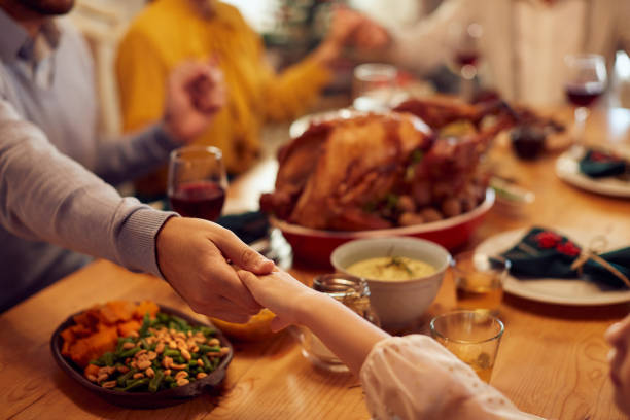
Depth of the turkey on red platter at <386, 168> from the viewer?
58.7in
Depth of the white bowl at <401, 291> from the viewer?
48.9in
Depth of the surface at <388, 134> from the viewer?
59.5in
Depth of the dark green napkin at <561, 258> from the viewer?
54.5in
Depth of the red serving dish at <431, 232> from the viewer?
57.3in
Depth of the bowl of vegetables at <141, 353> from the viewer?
45.4in
